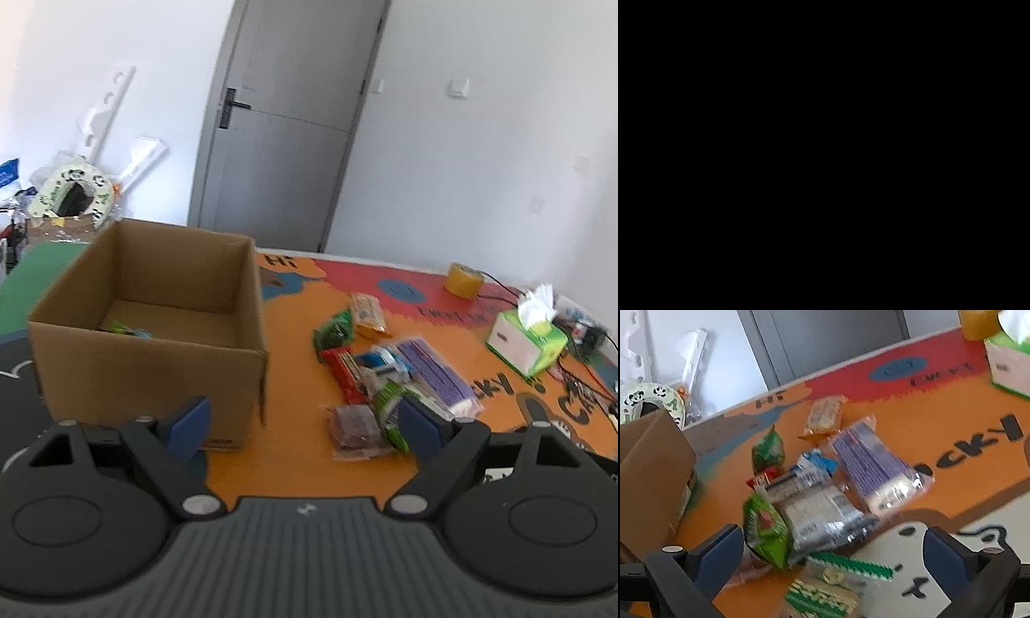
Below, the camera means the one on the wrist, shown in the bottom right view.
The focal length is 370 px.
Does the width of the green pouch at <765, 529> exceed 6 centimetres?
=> no
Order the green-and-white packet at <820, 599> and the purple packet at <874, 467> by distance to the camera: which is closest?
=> green-and-white packet
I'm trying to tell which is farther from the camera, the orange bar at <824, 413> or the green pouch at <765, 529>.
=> orange bar
